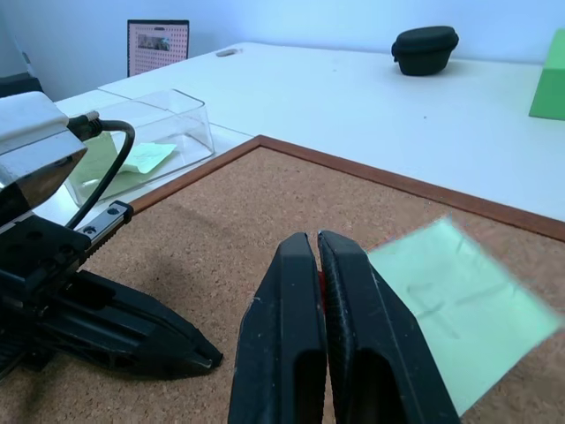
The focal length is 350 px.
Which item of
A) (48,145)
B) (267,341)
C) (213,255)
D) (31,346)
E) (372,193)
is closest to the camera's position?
(267,341)

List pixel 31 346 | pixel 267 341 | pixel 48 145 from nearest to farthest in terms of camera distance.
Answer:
pixel 267 341 < pixel 48 145 < pixel 31 346

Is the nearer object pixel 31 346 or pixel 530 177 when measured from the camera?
pixel 31 346

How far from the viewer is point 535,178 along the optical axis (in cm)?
26.8

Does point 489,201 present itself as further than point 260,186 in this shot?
No

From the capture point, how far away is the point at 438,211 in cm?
23.2

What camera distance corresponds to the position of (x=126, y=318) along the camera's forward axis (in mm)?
147

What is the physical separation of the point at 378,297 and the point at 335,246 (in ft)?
0.06

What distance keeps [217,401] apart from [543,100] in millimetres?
403

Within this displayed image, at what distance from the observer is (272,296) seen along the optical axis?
0.229ft

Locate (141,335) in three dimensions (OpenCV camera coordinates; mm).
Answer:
(-57, 52, 144)

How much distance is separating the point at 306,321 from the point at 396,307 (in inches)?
0.75

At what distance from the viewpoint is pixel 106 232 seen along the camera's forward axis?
0.18 metres

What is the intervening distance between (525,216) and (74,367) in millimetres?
267

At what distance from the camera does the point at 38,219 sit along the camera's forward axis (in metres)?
0.15

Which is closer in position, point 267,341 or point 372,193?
point 267,341

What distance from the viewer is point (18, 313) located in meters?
0.14

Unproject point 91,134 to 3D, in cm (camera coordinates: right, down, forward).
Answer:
(-8.8, -3.6, 16.3)

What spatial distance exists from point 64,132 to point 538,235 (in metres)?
0.25

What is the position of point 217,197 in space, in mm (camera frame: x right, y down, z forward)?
(-48, -11, 278)

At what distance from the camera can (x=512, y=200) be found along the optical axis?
0.25 metres

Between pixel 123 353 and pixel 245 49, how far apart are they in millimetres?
805

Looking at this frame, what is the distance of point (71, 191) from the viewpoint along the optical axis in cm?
32.1
